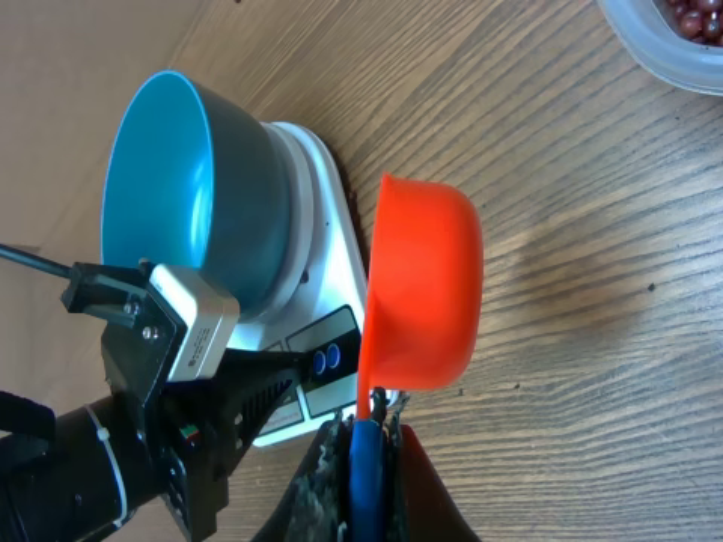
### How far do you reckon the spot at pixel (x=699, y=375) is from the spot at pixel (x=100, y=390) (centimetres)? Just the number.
68.5

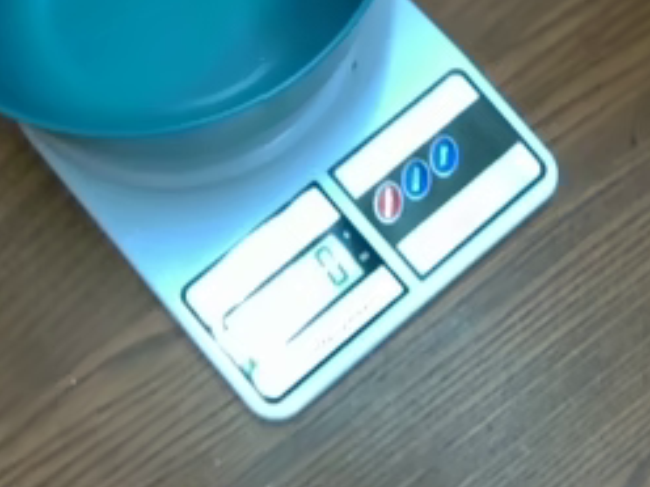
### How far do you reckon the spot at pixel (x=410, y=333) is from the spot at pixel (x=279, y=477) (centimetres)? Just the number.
7.5

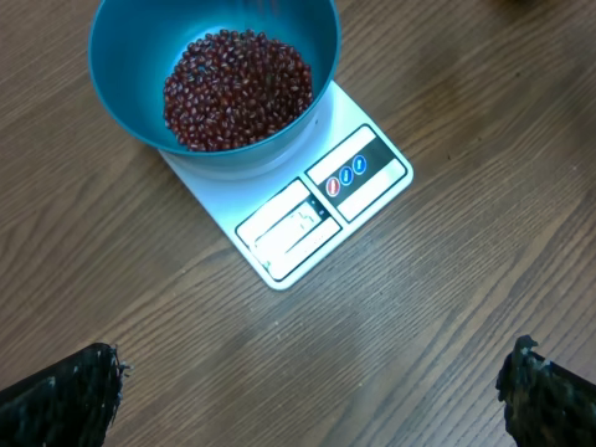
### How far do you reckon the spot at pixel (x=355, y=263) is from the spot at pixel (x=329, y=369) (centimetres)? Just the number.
8.6

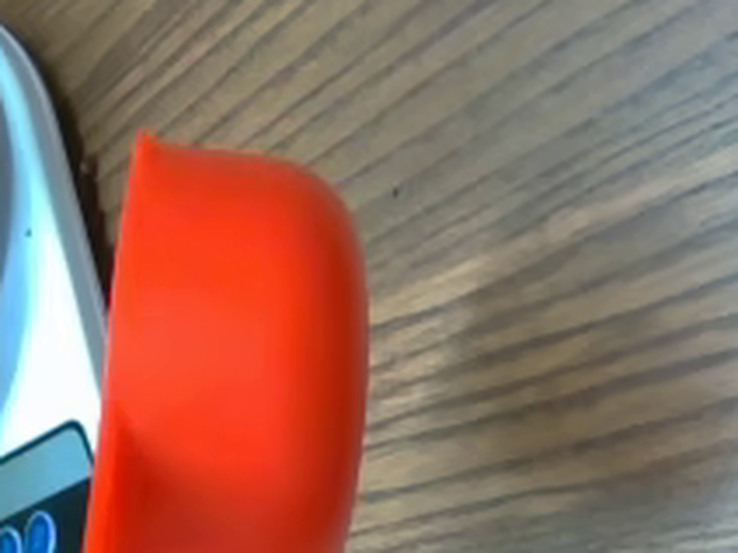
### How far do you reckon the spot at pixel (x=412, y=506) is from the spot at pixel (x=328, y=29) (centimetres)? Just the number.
11.4

